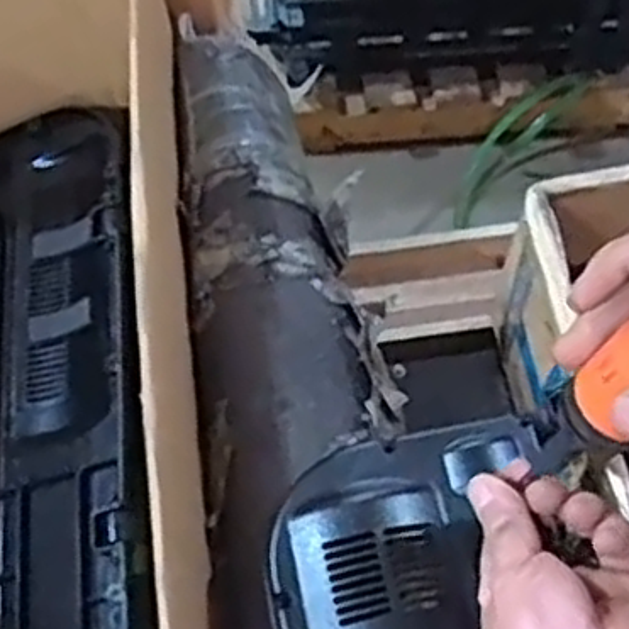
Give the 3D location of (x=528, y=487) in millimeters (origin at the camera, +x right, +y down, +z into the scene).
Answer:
(106, 86, 517)

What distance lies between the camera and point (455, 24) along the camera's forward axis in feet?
5.79

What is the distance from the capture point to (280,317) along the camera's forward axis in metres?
0.70

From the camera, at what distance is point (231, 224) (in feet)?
2.37

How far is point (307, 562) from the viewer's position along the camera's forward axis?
0.56 meters

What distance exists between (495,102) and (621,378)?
1368 mm

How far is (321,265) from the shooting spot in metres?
0.73

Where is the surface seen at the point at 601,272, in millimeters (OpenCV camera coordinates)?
(113, -16, 414)

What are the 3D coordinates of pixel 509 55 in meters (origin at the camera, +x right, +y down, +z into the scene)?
(0.321, -0.422, 1.771)

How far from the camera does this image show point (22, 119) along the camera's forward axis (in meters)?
0.90

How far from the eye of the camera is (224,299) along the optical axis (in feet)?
2.30

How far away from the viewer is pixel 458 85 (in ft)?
5.71

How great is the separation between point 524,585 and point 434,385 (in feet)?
1.34

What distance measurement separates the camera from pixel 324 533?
1.871 feet

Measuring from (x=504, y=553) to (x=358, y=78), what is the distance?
1.35 m
